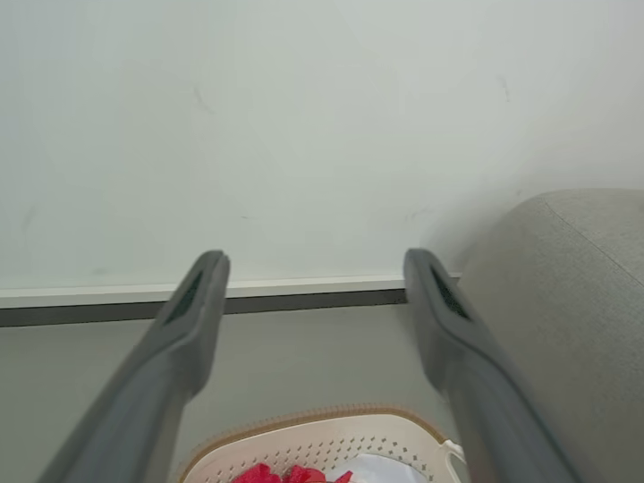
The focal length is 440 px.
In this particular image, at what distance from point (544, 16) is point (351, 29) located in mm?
280

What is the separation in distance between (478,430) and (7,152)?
23.47 inches

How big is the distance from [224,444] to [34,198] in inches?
15.24

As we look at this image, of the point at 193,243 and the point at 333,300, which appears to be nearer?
the point at 193,243

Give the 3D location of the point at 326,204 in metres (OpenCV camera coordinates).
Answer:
(0.006, -0.058, 0.679)

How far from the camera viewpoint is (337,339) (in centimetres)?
76.1

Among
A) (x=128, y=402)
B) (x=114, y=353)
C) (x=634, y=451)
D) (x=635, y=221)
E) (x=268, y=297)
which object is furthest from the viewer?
(x=268, y=297)

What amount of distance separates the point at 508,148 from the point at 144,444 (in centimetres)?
75.4

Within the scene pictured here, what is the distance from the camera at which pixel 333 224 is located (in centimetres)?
70.9

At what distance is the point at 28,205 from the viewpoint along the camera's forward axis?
538 mm

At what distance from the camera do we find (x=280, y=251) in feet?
2.325

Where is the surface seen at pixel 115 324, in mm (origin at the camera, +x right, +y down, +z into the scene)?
(-327, 132, 681)

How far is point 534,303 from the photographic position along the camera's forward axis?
574 millimetres

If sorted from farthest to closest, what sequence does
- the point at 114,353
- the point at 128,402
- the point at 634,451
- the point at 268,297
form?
the point at 268,297
the point at 114,353
the point at 634,451
the point at 128,402

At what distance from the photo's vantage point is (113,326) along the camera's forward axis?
0.678m

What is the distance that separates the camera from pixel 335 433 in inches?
19.29

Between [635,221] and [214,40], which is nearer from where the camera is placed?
[214,40]

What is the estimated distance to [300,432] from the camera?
465 millimetres

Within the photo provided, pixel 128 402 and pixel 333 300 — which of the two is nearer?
pixel 128 402

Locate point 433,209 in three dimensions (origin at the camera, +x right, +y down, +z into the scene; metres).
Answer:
(0.190, -0.054, 0.753)

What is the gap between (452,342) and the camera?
80 millimetres

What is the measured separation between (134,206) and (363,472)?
0.446m

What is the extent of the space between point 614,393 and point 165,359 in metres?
0.542
